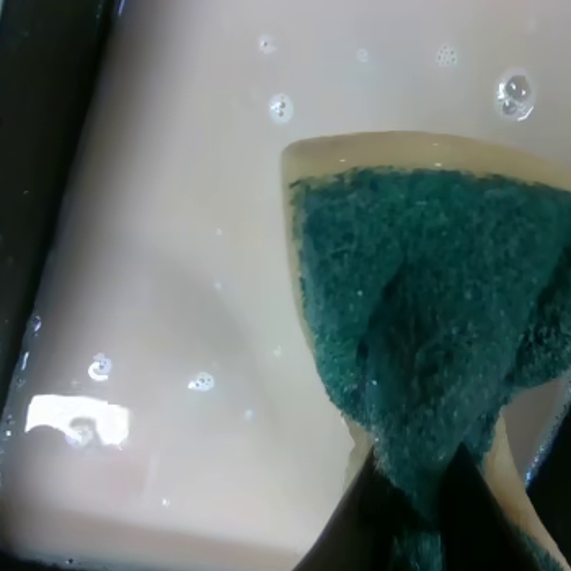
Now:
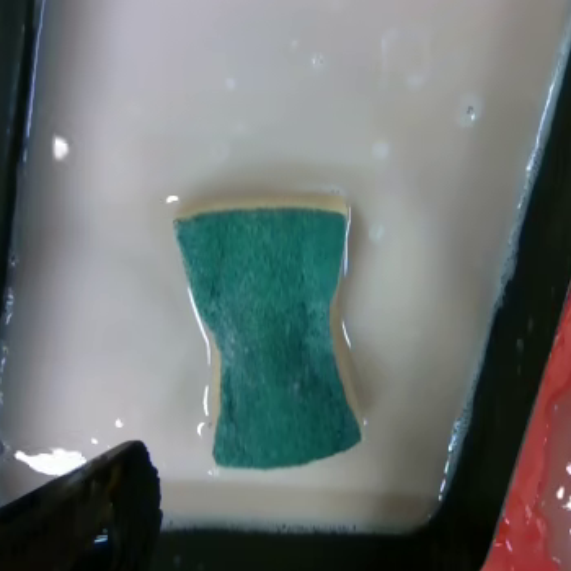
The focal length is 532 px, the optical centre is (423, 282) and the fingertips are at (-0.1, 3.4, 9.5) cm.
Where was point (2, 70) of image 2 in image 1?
[67, 63]
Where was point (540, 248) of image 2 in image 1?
out of view
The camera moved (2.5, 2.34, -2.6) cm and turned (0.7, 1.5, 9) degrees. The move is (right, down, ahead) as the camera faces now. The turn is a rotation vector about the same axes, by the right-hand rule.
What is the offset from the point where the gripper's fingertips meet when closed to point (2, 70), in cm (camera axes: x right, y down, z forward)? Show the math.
In image 1: (67, 63)
Lens distortion: small
With the camera's turn undone = (67, 63) rotated by (-0.7, -1.5, -9) degrees = (18, 127)
Parallax in y = 127 - 70 = 57 px
Pixels from centre = 127 - 282 = -155 px
Depth = (focal length * move down - pixels from centre * move ahead) / parallax = (532 * 2.34 - (-155) * (-2.6)) / 57 = (1244.88 - 403) / 57 = 841.88 / 57 = 14.8 cm
Right of the camera ≈ -11.9 cm
Down from the camera ≈ -5.9 cm
From the fingertips = (right, down, depth) - fingertips = (-11.9, -5.9, 14.8) - (-0.1, 3.4, 9.5) = (-11.8, -9.3, 5.3) cm
Between the fingers? no
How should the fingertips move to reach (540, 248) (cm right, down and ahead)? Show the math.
In image 1: out of view, so can't triangulate
Estimated depth ≈ 20.3 cm
Right of the camera = (x - centre x) * depth / focal length = (540 - 423) * 20.3 / 532 = 4.5 cm
Down from the camera = (y - centre y) * depth / focal length = (248 - 282) * 20.3 / 532 = -1.3 cm
From the fingertips = (right, down, depth) - fingertips = (4.5, -1.3, 20.3) - (-0.1, 3.4, 9.5) = (4.6, -4.7, 10.8) cm
Between the fingers? no
